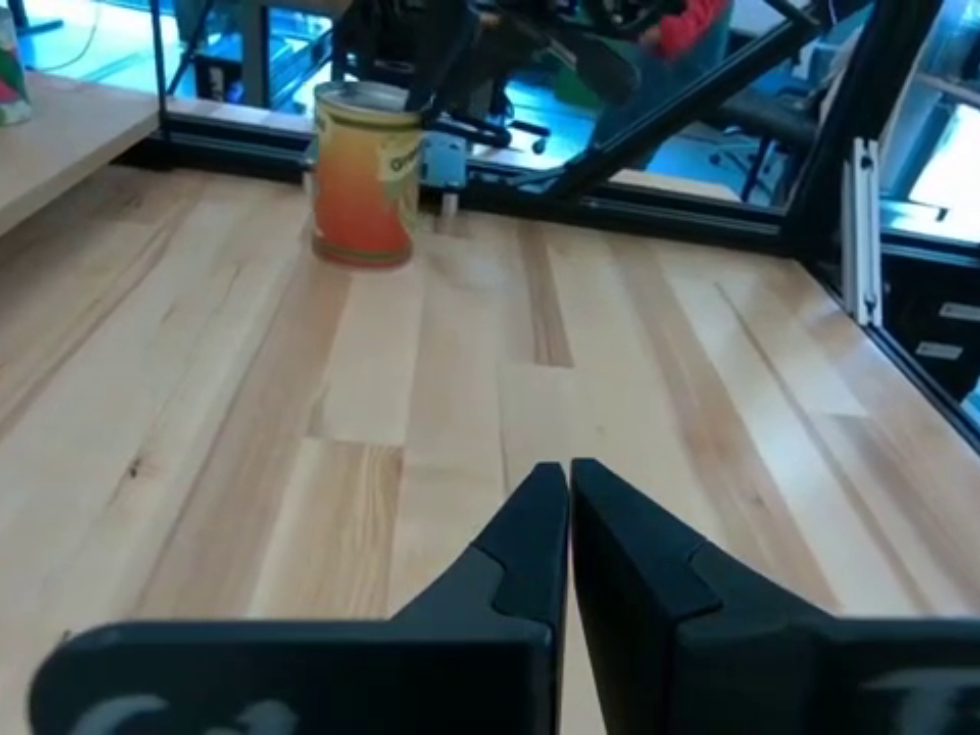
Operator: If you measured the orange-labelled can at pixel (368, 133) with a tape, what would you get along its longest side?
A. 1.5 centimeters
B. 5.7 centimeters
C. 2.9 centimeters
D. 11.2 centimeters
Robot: D
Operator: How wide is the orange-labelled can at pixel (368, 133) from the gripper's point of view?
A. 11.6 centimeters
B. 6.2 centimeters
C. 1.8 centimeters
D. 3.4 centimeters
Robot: B
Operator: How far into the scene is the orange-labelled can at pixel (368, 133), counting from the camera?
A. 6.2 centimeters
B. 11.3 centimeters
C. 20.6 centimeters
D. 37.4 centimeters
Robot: D
